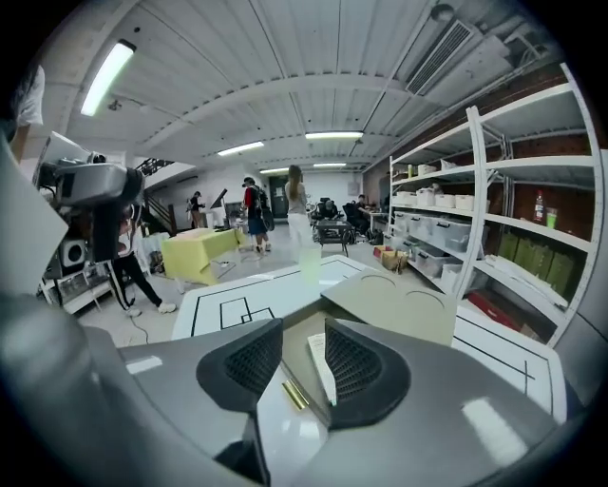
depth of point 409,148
98 inches

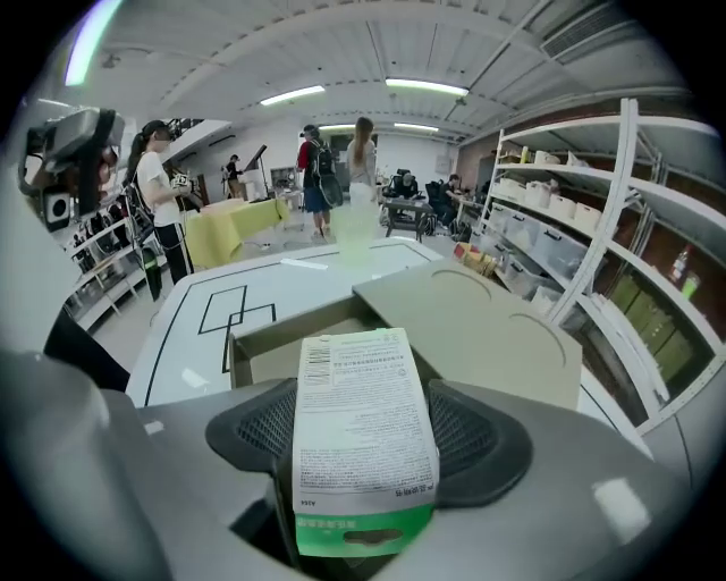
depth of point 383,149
164 inches

